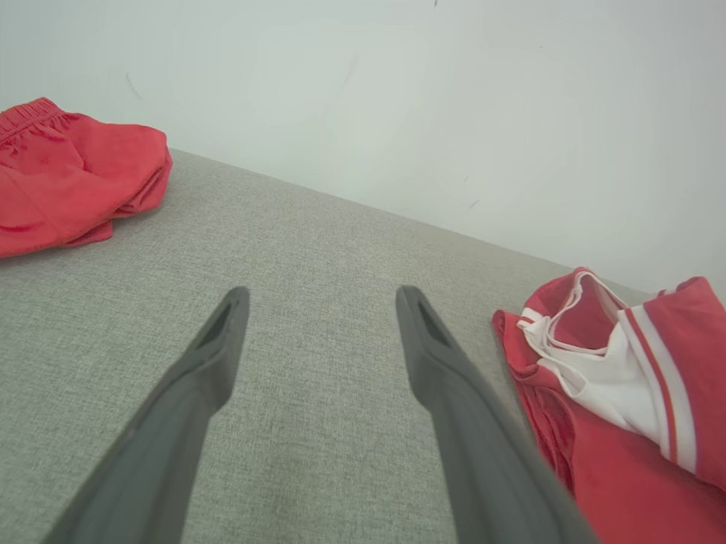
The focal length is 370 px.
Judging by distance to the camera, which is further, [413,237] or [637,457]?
[413,237]

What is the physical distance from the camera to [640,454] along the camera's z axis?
9.21 inches

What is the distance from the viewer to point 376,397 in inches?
8.45

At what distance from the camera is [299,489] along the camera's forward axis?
0.163 metres

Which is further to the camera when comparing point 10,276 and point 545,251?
point 545,251

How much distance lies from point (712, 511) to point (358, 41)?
60.7cm

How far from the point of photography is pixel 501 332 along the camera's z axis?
299 mm

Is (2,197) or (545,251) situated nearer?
(2,197)

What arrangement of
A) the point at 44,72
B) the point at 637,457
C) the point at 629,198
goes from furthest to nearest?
the point at 629,198 > the point at 44,72 > the point at 637,457

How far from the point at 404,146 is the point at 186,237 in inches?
16.86

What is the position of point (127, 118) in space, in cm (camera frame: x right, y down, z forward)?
(-38.0, -25.1, 55.7)

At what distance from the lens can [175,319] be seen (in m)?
0.207

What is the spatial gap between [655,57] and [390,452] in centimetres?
68.8

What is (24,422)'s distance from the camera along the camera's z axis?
13.9 cm

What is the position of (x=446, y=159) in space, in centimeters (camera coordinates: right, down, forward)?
(13.3, -18.2, 62.0)

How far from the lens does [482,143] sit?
0.612m

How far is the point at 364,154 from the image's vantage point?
0.610 metres

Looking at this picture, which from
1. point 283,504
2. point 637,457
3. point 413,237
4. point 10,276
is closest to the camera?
point 283,504

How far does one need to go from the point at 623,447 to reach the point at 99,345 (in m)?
0.313

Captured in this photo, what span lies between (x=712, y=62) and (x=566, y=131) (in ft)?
0.725

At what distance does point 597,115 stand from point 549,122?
0.236 ft

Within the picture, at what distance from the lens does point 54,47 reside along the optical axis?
503mm

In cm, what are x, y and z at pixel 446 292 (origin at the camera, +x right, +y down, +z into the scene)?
(7.3, 1.9, 33.6)
